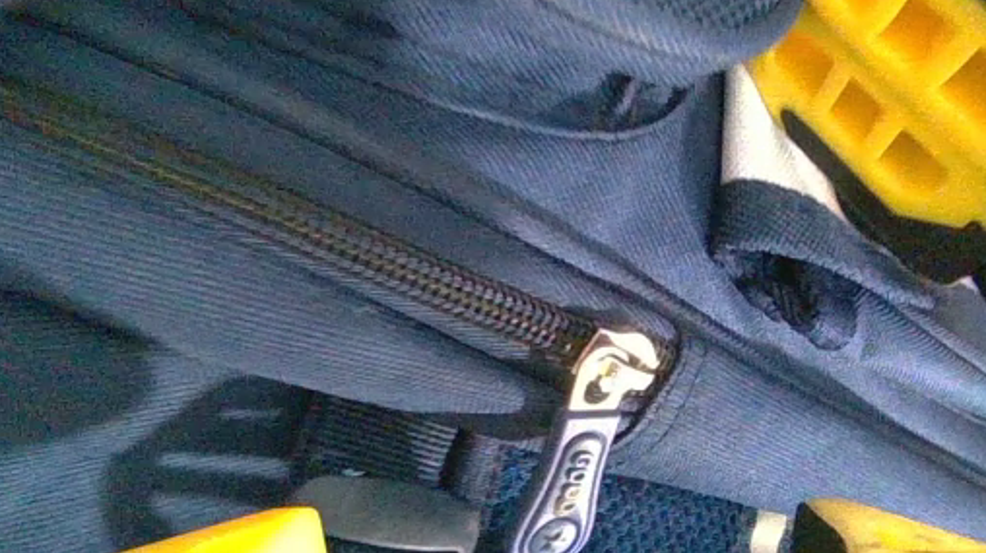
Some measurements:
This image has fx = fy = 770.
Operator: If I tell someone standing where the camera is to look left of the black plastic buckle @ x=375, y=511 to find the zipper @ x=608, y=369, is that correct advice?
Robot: No
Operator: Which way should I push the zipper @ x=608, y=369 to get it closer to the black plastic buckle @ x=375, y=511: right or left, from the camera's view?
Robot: Left
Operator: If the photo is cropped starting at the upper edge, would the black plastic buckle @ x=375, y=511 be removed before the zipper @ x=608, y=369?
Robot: No
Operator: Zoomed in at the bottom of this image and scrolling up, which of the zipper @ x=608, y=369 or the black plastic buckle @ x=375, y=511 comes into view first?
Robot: The black plastic buckle
